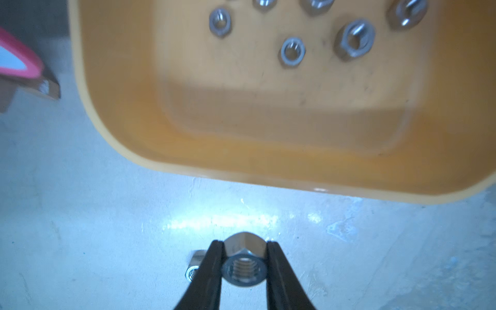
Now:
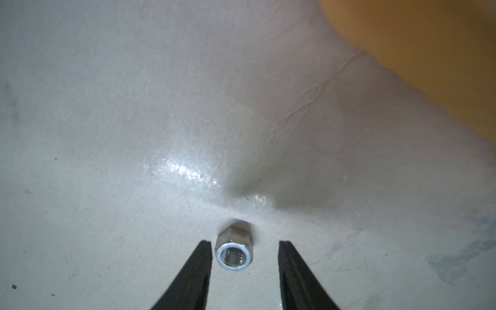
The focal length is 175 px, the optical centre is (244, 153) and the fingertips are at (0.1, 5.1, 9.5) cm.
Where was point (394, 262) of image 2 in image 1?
[307, 241]
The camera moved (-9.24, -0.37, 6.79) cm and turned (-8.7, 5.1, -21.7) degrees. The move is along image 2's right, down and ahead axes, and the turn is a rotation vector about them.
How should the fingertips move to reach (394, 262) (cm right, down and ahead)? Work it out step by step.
Same point in image 1: (307, 241)
Lens distortion: small
With the camera's turn undone = (307, 241) rotated by (8.7, -5.1, 21.7) degrees = (258, 222)
Shift in x = 258 − 394 = -136 px
Pixels from centre = 258 − 244 = 14 px
Depth = (focal length × move right − pixels from centre × move ahead) / shift = (175 × (-9.24) − 14 × 6.79) / (-136) = (-1617 − 95.06) / (-136) = -1712.06 / (-136) = 12.6 cm
Right of the camera ≈ 10.9 cm
Down from the camera ≈ 7.4 cm
From the fingertips = (right, down, depth) − fingertips = (10.9, 7.4, 12.6) − (0.1, 5.1, 9.5) = (10.8, 2.3, 3.1) cm
Is that point where the fingertips would close? no
